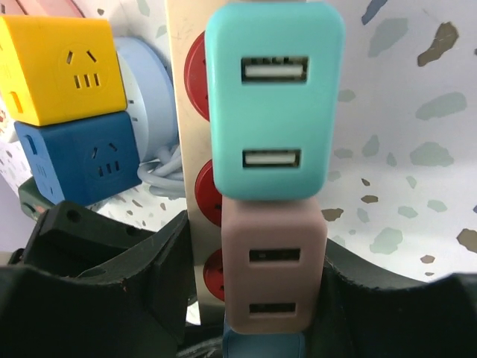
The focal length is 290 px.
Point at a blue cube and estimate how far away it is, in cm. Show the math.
Position in the image: (71, 159)
Edges: (30, 166), (138, 155)
Span in the image = √((138 − 30)² + (166 − 155)²) = 109 px
True span ≈ 7.7 cm
Distance = focal length × true span ÷ span in the image = 290 × 7.7 ÷ 109 = 20.5 cm
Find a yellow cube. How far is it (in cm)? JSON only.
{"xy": [63, 68], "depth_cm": 17.3}
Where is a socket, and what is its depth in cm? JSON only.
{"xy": [193, 142], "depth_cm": 11.1}
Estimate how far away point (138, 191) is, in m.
0.342
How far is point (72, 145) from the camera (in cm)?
18.7
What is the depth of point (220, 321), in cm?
14.7
